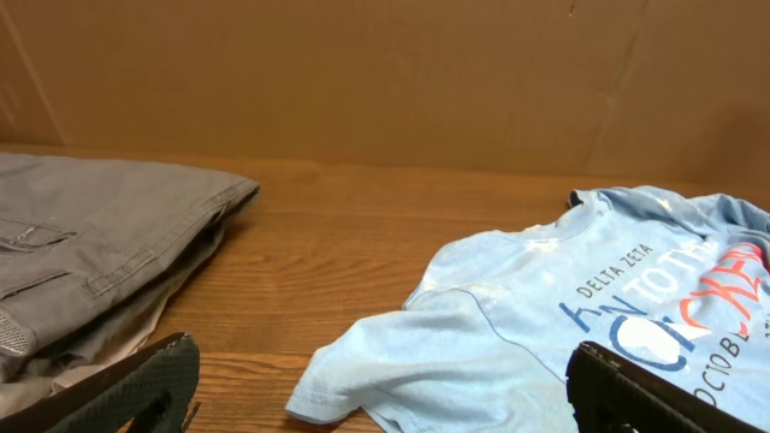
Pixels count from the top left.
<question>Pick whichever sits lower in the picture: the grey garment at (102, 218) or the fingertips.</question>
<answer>In the picture, the fingertips appear lower than the grey garment at (102, 218).</answer>
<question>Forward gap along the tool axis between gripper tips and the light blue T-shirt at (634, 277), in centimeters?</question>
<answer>It's 26.2 cm.</answer>
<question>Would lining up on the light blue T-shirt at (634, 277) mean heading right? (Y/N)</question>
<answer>Y</answer>
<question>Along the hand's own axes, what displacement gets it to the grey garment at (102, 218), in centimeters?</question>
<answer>Go 22.5 cm left, 6.3 cm down and 20.4 cm forward.</answer>
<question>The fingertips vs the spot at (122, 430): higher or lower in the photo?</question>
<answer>In the photo, the fingertips appear higher than the spot at (122, 430).</answer>
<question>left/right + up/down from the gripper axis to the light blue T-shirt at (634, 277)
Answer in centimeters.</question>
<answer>Go 25.5 cm right and 15.8 cm down.</answer>
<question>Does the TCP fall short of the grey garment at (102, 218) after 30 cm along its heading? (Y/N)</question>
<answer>N</answer>
